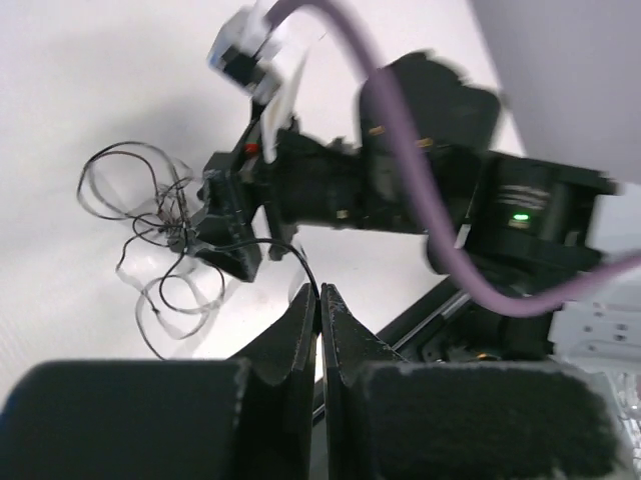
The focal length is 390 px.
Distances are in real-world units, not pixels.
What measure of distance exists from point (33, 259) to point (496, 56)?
0.701 meters

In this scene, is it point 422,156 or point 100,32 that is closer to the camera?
point 422,156

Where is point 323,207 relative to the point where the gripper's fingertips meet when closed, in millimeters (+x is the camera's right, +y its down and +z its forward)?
(4, -43, 97)

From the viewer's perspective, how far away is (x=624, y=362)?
341mm

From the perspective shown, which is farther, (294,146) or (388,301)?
(388,301)

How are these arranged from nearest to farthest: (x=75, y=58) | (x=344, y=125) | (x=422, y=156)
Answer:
(x=422, y=156), (x=75, y=58), (x=344, y=125)

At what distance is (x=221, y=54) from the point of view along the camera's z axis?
7.52 inches

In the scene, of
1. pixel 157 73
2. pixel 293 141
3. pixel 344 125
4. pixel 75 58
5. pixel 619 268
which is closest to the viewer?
pixel 619 268

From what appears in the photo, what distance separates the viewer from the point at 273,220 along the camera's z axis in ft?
0.828

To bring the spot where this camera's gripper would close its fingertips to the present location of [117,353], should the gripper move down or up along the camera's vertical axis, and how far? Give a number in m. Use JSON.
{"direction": "down", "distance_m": 0.075}

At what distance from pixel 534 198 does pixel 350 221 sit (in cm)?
10.5

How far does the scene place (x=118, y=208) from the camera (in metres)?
0.347

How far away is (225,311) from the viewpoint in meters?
0.391

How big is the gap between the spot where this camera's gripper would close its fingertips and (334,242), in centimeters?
30.6

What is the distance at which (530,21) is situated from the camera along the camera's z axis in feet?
1.913

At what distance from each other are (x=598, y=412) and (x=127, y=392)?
0.038 metres

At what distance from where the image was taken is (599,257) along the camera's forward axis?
20.0 cm

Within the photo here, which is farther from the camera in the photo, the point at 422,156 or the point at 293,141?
the point at 293,141

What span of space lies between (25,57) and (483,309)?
1.815ft

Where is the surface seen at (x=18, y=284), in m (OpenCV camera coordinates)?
(-0.240, 0.029, 0.312)

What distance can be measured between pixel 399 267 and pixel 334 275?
0.096 meters

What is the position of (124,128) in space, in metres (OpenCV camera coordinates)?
(-0.175, -0.108, 0.351)

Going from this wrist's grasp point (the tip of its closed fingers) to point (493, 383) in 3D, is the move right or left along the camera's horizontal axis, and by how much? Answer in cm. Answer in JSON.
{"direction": "right", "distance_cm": 1.6}

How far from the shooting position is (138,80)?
0.358 meters

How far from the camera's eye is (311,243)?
1.446ft

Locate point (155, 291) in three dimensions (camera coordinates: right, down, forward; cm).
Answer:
(-15.0, 3.9, 36.0)
